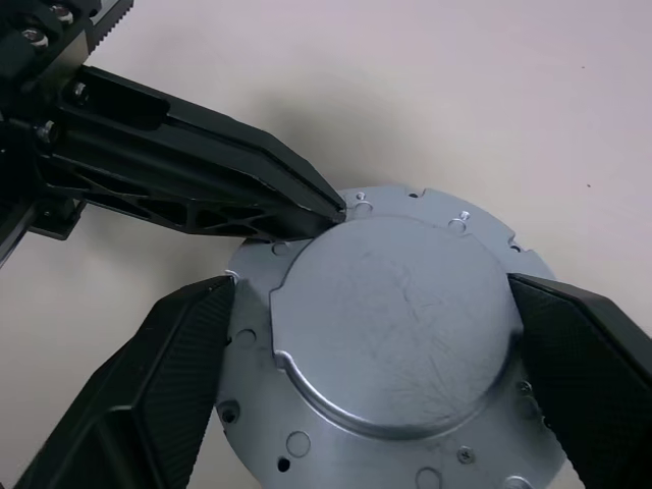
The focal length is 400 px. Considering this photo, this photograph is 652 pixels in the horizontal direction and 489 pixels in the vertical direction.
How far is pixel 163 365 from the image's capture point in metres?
0.061

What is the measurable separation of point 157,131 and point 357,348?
6.4cm

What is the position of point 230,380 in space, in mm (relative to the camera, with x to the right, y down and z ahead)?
(-19, 29, 84)

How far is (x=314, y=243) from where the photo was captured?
9.9cm

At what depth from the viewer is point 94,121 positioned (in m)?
0.085

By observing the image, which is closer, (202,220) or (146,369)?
(146,369)

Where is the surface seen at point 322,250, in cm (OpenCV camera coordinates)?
(0.0, 0.2, 9.7)

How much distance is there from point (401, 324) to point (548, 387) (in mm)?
30

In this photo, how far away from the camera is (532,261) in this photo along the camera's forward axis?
10.3cm

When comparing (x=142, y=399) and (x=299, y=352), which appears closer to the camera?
(x=142, y=399)

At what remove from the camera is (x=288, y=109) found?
0.181 m

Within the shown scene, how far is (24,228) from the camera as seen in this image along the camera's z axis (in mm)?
95

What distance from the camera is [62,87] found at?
0.283ft

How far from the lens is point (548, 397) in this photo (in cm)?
7.6

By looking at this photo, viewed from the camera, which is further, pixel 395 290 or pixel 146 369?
pixel 395 290

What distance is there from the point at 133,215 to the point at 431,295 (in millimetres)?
75

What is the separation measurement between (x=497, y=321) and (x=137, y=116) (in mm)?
94

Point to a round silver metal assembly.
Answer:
[392,357]
